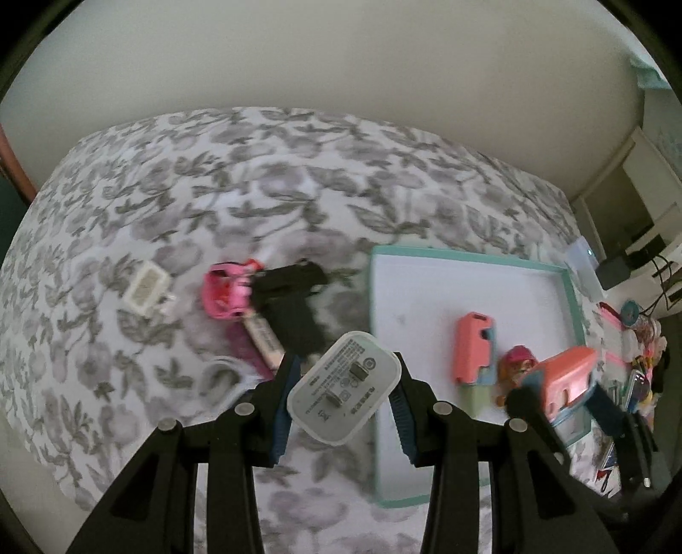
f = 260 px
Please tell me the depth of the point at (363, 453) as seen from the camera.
19.7 centimeters

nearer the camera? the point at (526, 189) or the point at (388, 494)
The point at (388, 494)

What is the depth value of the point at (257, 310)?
21.1 centimeters

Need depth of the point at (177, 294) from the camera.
23.4 centimeters

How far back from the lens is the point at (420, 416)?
7.7 centimeters

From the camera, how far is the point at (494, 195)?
33.6 centimeters

